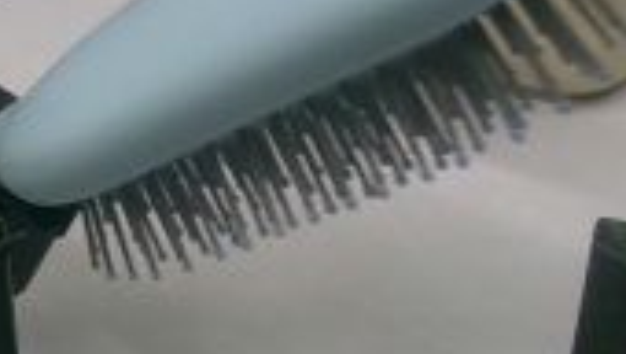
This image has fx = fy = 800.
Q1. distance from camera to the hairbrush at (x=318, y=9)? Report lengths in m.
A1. 0.119

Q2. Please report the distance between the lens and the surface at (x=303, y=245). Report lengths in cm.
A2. 25.3

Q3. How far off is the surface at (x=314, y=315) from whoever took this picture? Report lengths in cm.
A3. 22.4

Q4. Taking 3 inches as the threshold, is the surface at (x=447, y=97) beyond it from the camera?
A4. yes

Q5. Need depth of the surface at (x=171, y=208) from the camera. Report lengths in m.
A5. 0.148

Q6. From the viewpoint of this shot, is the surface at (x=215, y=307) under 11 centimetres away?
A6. no

